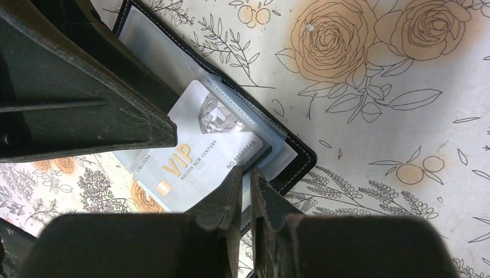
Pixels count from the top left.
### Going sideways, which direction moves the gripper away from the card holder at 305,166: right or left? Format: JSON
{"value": "left"}

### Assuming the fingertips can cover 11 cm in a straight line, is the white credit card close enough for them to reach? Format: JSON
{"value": true}

